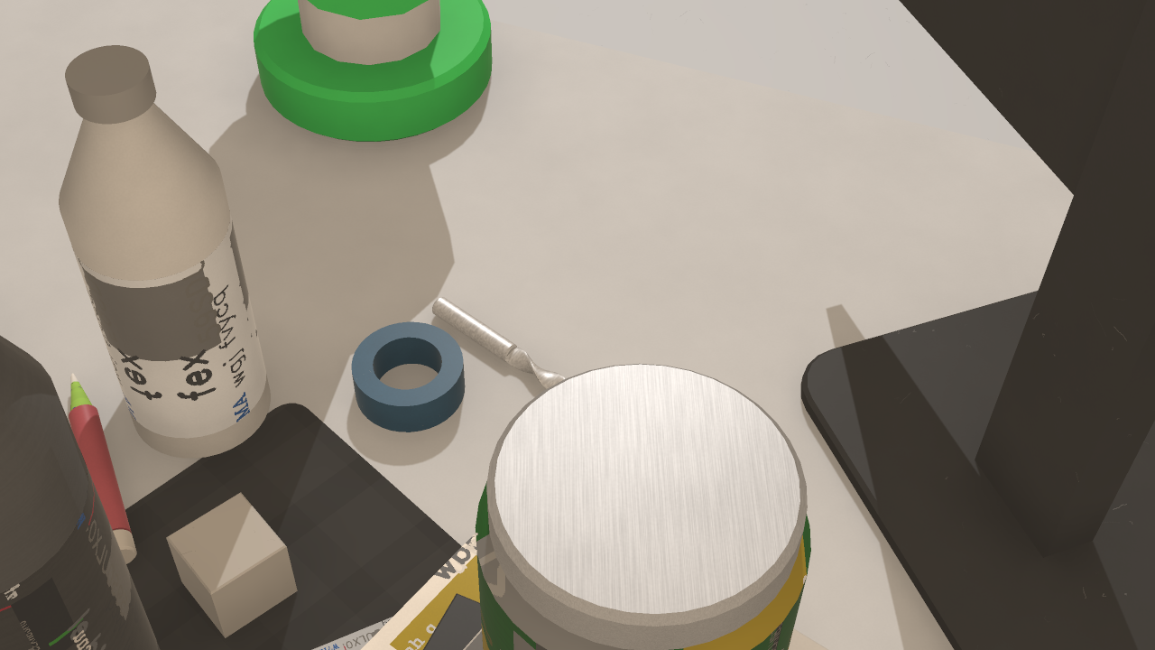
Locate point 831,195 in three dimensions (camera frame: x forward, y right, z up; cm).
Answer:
(76.4, 13.8, 7.0)

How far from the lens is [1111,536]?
606mm

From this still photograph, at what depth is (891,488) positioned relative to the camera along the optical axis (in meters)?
0.621

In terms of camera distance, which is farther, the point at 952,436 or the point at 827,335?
the point at 827,335

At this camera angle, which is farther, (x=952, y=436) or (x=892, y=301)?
(x=892, y=301)

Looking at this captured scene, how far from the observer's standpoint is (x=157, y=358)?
23.05 inches

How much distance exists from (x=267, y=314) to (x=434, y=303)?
0.084 meters

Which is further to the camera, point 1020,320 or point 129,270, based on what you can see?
point 1020,320

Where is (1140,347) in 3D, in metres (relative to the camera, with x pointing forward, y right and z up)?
(0.500, 0.200, -0.008)

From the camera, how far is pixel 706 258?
2.395 ft

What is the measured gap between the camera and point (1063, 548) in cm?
59.9

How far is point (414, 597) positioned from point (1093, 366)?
0.272 m

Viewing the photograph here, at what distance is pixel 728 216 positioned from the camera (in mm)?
752

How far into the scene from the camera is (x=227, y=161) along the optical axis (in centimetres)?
77.5

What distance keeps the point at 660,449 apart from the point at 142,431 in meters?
0.361

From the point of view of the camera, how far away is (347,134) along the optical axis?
77.9 cm

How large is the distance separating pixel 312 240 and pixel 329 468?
0.150 metres
